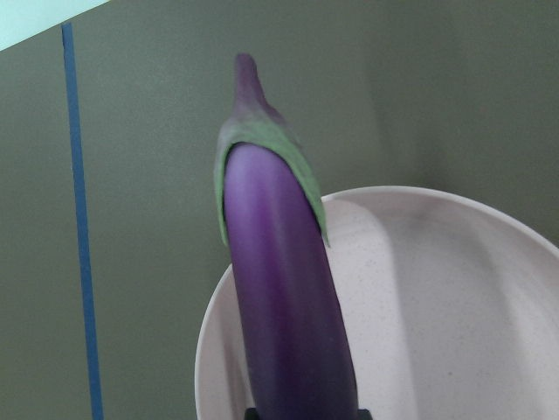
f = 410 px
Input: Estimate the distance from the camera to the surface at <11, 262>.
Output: 328mm
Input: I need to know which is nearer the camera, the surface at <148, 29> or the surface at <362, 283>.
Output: The surface at <362, 283>
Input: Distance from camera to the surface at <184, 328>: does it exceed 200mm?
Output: Yes
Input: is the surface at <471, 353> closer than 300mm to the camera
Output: Yes
